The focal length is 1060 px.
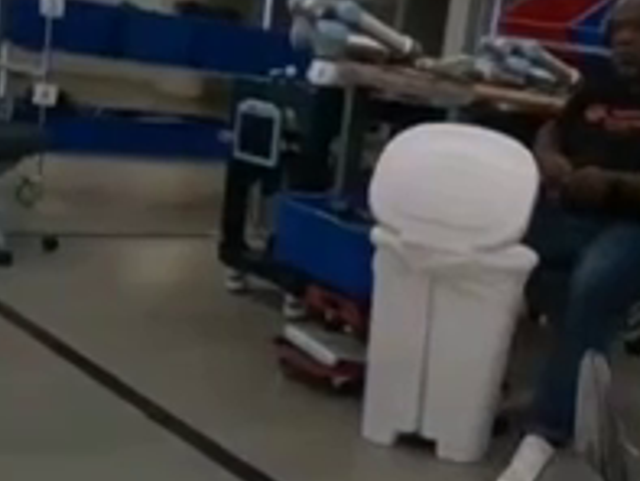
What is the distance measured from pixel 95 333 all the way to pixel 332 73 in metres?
1.199

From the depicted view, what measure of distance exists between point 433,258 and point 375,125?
1161mm

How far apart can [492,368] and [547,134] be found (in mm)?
695

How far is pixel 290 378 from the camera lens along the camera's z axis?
11.335ft

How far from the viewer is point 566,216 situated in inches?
113.43

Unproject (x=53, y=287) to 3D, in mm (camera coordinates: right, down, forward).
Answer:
(-972, 189, 4244)

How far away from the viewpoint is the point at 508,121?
346.3cm

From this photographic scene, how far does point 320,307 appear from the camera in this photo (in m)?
3.589

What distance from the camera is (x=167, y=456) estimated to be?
2.712 metres

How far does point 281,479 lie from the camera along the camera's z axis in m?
2.622

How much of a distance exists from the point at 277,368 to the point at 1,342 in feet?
2.740

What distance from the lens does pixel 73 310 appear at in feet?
13.019

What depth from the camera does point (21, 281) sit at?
14.120 feet

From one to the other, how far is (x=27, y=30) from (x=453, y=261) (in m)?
3.504

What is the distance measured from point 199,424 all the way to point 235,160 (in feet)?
4.788

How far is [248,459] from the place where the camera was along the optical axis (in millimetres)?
2724

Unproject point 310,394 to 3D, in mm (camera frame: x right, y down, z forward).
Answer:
(-20, 482, 3318)

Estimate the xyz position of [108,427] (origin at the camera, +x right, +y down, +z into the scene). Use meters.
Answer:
(-0.534, 0.493, 2.879)
